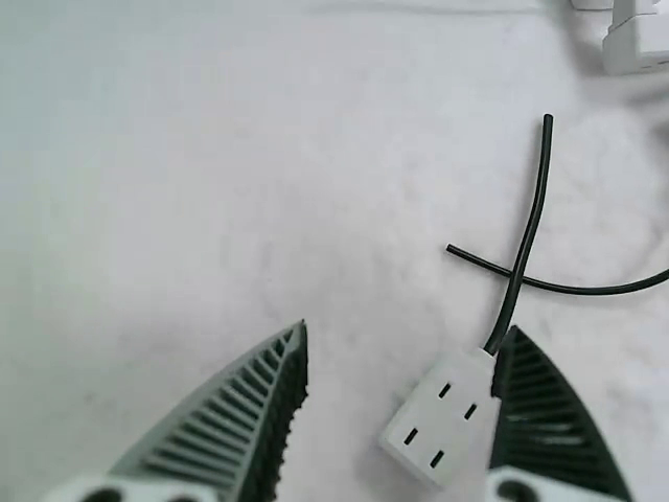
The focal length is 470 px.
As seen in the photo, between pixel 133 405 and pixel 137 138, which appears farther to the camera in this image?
pixel 137 138

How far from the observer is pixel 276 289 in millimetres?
221

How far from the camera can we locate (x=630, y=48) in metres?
0.24

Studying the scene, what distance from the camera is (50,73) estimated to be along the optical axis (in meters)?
0.28

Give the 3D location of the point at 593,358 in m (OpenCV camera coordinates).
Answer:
(0.111, 0.046, 0.204)

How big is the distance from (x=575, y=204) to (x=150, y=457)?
0.719 feet

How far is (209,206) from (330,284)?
0.07m

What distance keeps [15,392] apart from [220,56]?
0.20m

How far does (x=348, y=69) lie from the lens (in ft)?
0.88

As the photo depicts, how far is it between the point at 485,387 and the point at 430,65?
0.576 feet

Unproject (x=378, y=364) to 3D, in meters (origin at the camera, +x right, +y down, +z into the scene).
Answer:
(0.019, 0.050, 0.207)

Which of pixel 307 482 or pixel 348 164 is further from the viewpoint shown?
pixel 348 164

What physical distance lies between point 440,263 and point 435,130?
0.247 ft

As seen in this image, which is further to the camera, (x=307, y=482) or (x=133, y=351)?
(x=133, y=351)

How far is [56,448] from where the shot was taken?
19.9 centimetres

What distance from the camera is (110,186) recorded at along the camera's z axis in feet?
0.81

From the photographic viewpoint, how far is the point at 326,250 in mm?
228

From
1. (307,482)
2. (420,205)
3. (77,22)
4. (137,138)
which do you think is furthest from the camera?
(77,22)

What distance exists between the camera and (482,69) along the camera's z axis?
0.26m

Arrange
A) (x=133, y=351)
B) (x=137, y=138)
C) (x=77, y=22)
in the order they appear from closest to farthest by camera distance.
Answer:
(x=133, y=351) → (x=137, y=138) → (x=77, y=22)

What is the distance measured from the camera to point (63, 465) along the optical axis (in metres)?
0.20

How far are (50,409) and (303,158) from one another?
164 millimetres

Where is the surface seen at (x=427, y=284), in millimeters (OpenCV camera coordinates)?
(43, 16, 219)
